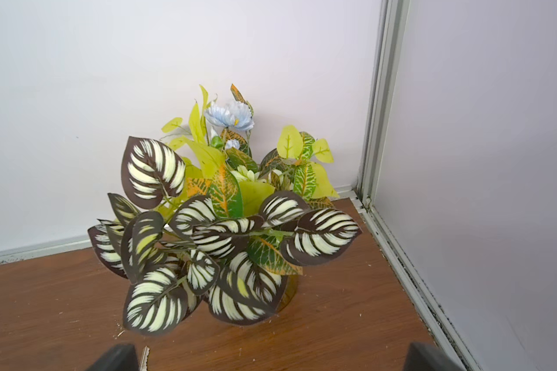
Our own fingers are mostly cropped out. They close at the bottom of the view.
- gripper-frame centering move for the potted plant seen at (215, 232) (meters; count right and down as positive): (-0.040, 0.036)
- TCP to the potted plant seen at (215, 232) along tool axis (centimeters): 12.8
